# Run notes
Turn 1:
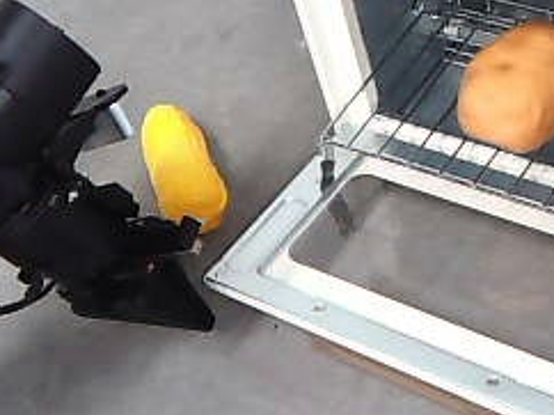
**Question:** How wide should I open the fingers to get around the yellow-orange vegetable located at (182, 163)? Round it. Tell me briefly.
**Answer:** 0.05 m, roughly.

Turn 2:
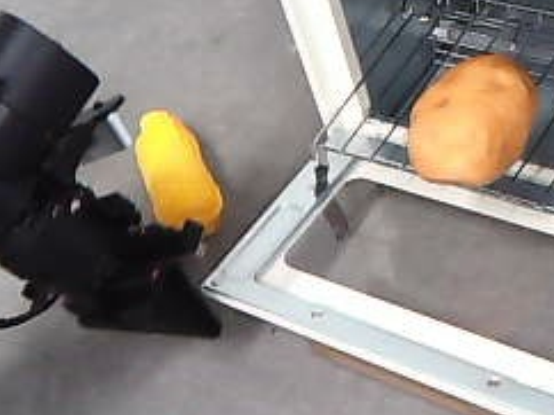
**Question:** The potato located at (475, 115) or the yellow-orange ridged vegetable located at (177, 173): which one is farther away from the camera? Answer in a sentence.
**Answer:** The yellow-orange ridged vegetable sits farther back.

